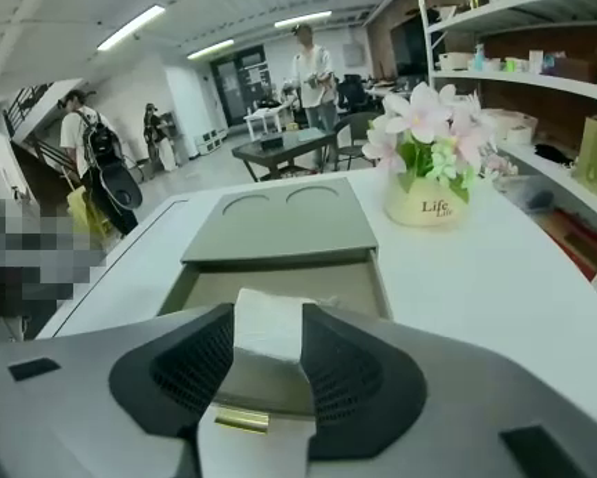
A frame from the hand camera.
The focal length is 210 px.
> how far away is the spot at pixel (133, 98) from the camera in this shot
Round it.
327 centimeters
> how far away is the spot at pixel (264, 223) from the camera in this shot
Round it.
29 centimeters
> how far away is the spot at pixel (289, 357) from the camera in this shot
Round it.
18 centimeters
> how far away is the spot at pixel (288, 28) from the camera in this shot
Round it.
379 centimeters
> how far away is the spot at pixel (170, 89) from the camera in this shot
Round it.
330 centimeters
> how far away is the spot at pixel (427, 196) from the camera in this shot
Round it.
27 centimeters
